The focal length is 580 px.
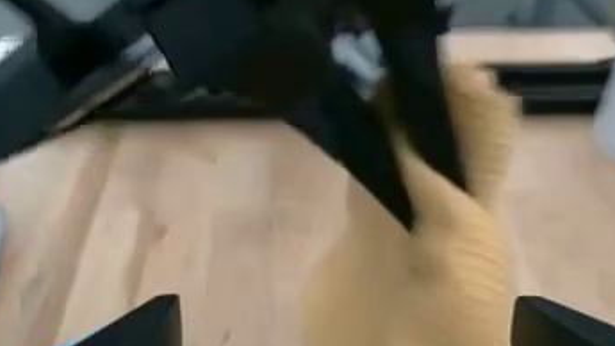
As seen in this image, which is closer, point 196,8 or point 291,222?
point 196,8

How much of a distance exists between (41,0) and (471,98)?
0.440 m

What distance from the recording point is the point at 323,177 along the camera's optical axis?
0.492 metres

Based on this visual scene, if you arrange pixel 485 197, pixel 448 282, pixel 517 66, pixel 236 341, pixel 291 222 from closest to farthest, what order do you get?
pixel 448 282 → pixel 485 197 → pixel 236 341 → pixel 291 222 → pixel 517 66

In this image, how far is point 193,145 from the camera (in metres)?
0.526

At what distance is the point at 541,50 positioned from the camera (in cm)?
65.4

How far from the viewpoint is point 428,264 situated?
13.3 cm

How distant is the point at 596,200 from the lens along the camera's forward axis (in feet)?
1.552

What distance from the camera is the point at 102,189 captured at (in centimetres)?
47.4

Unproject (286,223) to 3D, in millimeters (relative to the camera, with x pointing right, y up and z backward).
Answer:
(-17, -40, -447)

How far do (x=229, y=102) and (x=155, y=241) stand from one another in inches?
6.86

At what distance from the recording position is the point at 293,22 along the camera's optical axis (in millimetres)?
127

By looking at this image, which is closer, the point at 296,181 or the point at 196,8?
the point at 196,8

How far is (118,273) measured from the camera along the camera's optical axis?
1.317ft

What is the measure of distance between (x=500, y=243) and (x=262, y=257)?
0.981 ft

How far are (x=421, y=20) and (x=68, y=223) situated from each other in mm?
382

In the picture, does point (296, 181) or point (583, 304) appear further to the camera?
point (296, 181)

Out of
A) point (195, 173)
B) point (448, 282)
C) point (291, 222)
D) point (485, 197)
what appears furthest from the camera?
point (195, 173)

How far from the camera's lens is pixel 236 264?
412 millimetres

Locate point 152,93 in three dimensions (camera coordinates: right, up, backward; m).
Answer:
(-0.143, 0.072, -0.536)

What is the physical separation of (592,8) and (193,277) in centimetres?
306.7

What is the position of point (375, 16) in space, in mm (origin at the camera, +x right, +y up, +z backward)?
(15, 34, -130)

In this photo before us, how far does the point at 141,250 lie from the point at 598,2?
3143 mm
